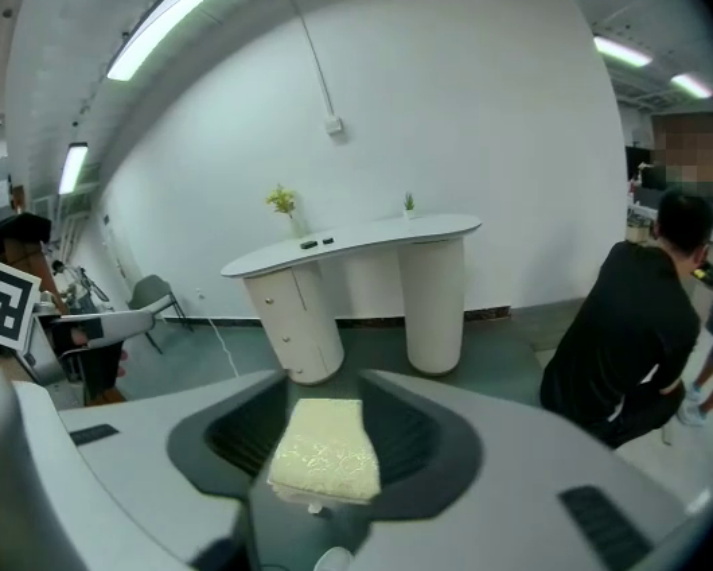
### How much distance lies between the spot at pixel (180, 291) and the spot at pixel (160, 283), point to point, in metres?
Approx. 0.27 m

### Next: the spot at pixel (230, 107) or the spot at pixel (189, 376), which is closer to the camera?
The spot at pixel (230, 107)

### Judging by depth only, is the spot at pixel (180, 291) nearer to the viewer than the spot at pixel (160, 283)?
No

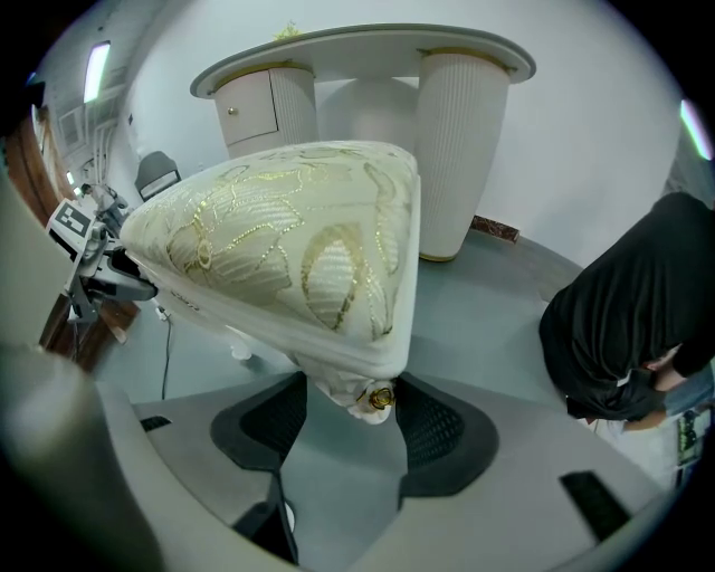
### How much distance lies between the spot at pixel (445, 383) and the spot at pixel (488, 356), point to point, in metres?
Approx. 0.18 m

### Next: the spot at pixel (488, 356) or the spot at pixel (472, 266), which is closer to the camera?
The spot at pixel (488, 356)

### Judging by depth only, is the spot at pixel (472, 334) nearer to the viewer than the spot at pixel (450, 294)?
Yes

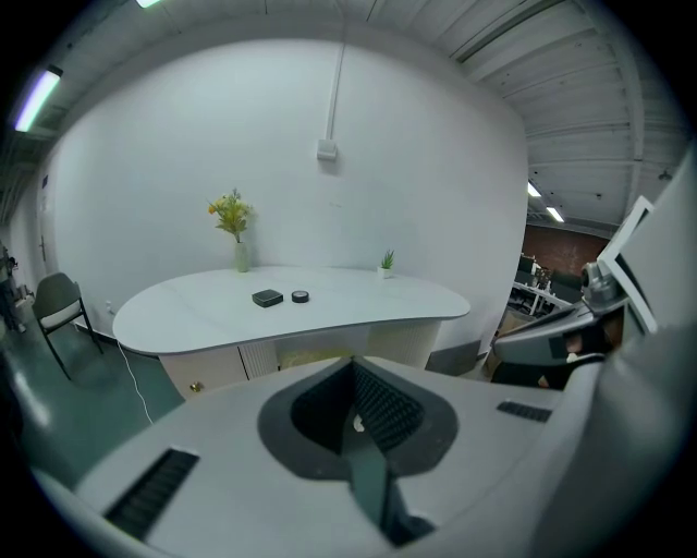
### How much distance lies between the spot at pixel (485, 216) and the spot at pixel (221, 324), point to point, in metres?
Approx. 1.47 m

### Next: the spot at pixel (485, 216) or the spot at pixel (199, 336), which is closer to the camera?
The spot at pixel (199, 336)

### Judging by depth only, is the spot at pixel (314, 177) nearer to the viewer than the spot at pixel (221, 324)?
No

